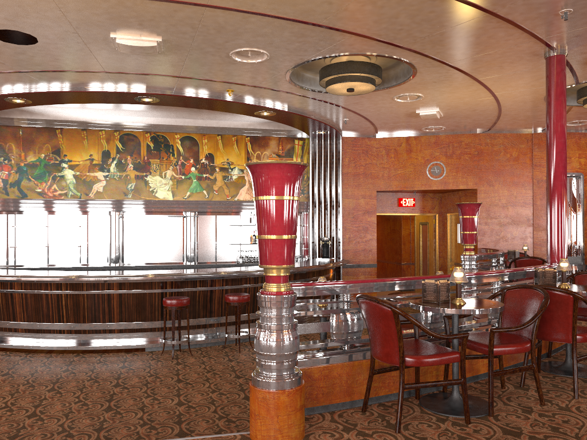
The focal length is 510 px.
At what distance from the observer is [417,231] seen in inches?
480

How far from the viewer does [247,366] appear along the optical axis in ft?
19.9

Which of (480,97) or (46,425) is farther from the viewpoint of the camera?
(480,97)

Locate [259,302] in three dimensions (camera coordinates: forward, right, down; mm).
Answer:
(3002, -201, 444)

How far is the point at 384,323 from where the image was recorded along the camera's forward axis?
3148 millimetres

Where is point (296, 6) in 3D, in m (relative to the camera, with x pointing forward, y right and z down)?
(4.49, 0.03, -1.95)

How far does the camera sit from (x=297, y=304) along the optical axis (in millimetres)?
3406

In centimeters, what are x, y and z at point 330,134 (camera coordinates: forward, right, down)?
(1012, 74, -185)

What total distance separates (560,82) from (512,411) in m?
3.83

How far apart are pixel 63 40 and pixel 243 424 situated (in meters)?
4.22

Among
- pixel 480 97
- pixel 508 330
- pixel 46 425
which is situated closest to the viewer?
pixel 508 330

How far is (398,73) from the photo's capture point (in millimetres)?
6812

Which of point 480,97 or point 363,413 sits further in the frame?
point 480,97

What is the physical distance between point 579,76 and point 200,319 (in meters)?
6.02

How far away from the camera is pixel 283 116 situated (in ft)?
27.8

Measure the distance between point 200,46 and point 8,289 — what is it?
4323 millimetres

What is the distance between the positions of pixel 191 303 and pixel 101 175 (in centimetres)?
389

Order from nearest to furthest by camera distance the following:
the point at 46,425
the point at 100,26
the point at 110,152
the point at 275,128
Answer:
the point at 46,425 → the point at 100,26 → the point at 110,152 → the point at 275,128

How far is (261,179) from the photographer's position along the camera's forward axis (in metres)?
2.94

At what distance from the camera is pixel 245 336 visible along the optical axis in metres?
6.85

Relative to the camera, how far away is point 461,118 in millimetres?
9044

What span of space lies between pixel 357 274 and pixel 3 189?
272 inches

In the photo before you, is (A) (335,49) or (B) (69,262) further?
(B) (69,262)
